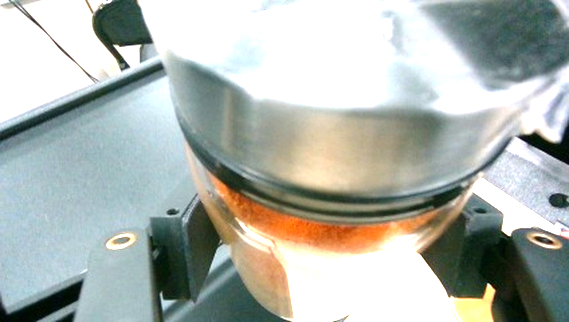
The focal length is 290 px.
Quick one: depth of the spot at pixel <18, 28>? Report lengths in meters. 1.179 m
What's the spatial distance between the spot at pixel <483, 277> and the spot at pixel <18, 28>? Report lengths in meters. 1.682 m
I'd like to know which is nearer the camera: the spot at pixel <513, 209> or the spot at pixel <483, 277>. The spot at pixel <483, 277>
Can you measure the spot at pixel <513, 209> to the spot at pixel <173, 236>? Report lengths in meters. 0.631 m
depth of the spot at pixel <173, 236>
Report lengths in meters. 0.073 m
